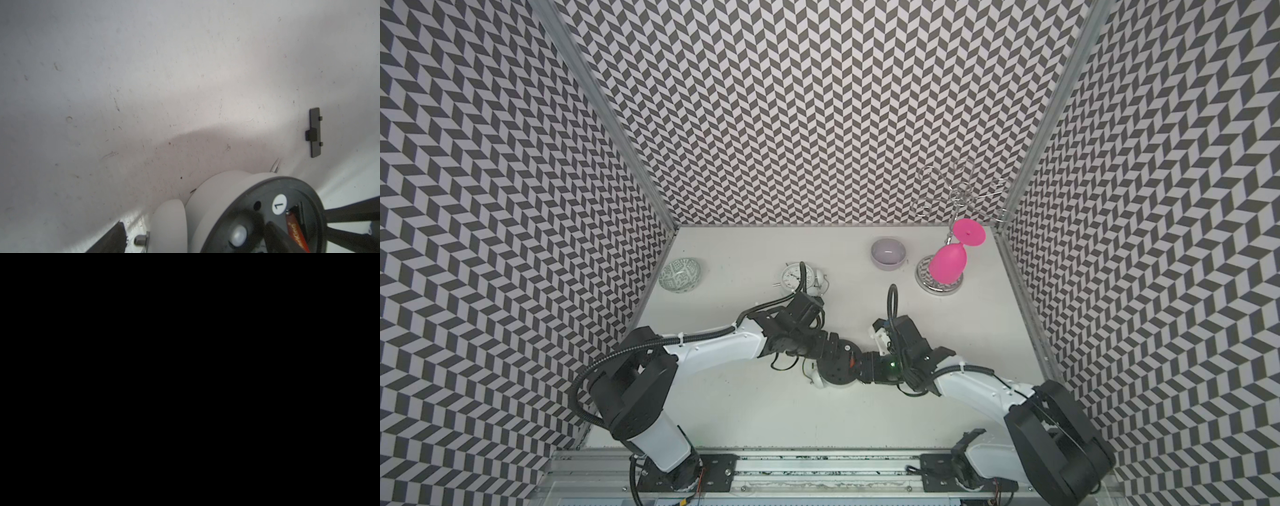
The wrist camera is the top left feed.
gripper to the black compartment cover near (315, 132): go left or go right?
Right.
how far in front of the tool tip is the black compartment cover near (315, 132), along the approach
10.5 cm.
